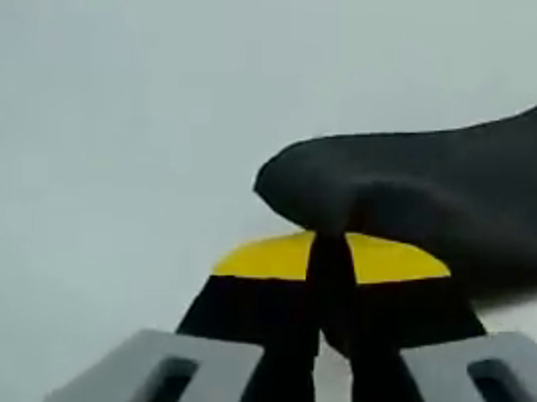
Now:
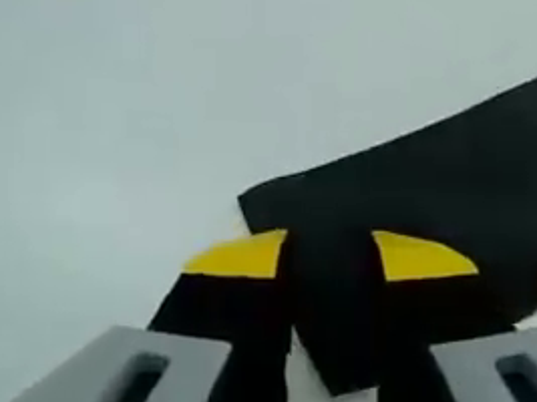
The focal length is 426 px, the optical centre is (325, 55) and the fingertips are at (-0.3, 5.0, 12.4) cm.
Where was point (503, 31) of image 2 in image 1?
[484, 69]
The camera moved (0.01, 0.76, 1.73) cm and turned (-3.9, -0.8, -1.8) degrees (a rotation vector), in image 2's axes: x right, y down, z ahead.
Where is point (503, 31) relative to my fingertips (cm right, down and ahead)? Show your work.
Same point in image 1: (484, 69)
Lens distortion: too large to triangulate
Depth by eye: about 23.7 cm
Right of the camera: about 10.6 cm
Down from the camera: about -1.5 cm
From the fingertips = (right, down, depth) - fingertips = (10.6, -1.5, 23.7) - (-0.3, 5.0, 12.4) = (10.9, -6.5, 11.3) cm
Between the fingers? no
